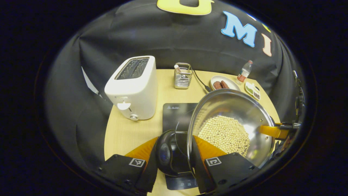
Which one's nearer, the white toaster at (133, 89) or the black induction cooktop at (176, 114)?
white toaster
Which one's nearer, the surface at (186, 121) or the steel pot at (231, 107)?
steel pot at (231, 107)
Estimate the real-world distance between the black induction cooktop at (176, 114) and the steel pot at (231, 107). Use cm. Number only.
16.9
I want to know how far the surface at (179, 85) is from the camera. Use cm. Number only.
40.4
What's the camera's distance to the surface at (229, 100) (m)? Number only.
0.195
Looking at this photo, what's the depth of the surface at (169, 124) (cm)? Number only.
24.7
